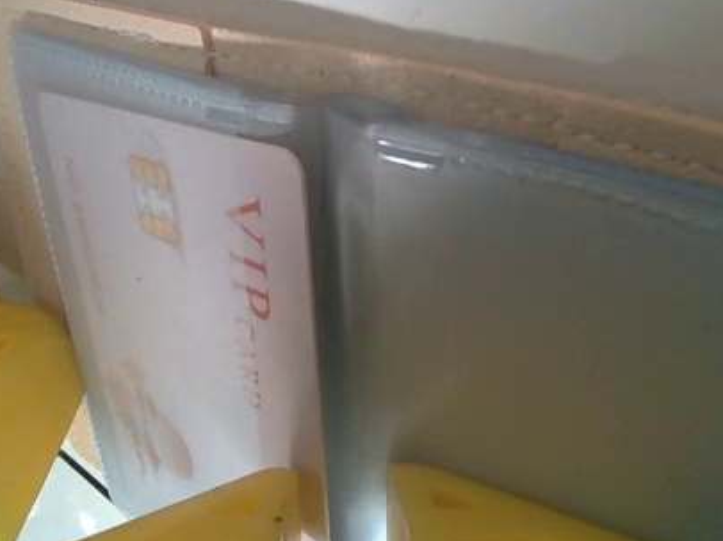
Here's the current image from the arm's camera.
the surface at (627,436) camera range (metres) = 0.07
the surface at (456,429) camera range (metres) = 0.08
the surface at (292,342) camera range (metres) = 0.09
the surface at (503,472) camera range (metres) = 0.08
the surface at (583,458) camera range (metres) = 0.07
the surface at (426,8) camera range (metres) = 0.07
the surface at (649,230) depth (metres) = 0.06
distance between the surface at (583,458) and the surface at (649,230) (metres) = 0.03
